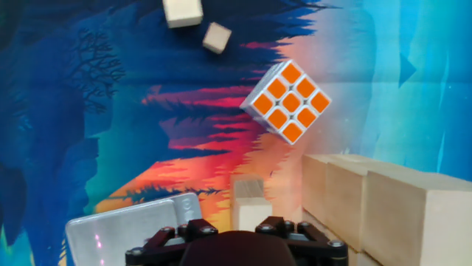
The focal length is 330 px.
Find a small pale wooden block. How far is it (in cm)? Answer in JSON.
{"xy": [218, 33], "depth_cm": 31.6}
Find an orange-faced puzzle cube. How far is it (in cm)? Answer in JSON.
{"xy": [285, 103], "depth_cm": 29.6}
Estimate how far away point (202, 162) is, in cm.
34.5
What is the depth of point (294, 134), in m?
0.30
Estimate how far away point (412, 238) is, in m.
0.20
